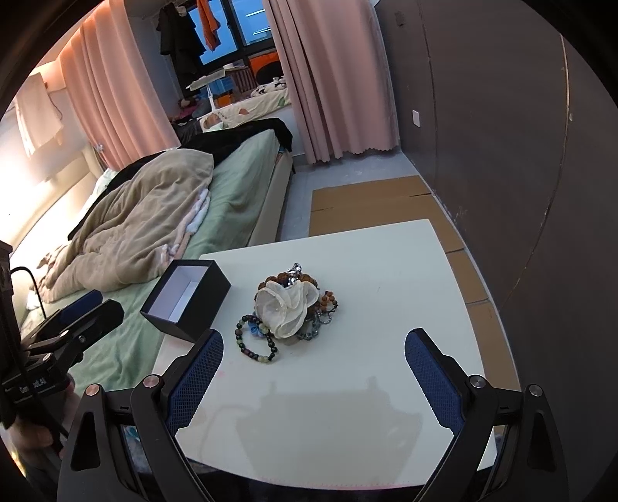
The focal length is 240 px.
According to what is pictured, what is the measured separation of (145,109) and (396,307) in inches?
85.18

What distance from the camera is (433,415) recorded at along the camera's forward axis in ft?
0.573

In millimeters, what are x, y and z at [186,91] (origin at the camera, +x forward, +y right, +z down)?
(1738, -1320, -1830)

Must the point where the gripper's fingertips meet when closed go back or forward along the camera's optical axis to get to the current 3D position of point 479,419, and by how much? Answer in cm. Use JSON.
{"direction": "back", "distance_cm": 8.4}

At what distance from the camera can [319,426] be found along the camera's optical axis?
0.656 feet

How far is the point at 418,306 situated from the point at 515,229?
1.686ft

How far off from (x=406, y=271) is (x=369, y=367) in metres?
0.139

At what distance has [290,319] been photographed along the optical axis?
0.253 m

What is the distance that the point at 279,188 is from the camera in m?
1.171

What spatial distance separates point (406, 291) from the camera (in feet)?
0.924

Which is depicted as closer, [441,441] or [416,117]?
[441,441]

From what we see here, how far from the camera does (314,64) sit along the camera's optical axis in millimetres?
1089

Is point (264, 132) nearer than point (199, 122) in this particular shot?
Yes

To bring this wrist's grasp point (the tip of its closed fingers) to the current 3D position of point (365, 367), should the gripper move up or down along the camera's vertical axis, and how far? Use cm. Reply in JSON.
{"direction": "down", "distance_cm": 7.2}

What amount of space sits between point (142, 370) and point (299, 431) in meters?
0.285

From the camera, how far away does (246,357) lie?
0.906ft

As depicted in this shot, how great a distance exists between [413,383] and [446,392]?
0.550ft

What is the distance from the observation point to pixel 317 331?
0.905 ft

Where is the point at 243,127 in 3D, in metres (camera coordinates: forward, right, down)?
(1.170, -0.400, -0.799)

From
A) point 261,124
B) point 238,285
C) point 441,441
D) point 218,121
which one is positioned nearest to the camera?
point 441,441

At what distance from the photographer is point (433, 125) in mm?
873

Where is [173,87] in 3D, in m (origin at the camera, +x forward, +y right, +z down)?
(1.723, -1.529, -1.970)

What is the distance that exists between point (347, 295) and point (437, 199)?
1.059 meters

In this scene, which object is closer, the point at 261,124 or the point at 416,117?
the point at 416,117

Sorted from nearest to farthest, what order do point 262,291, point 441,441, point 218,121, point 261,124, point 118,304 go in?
point 118,304
point 441,441
point 262,291
point 261,124
point 218,121

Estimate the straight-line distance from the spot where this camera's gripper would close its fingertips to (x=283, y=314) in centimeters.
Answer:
13.5

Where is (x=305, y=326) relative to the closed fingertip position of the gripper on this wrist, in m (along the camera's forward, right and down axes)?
(0.152, -0.009, 0.037)
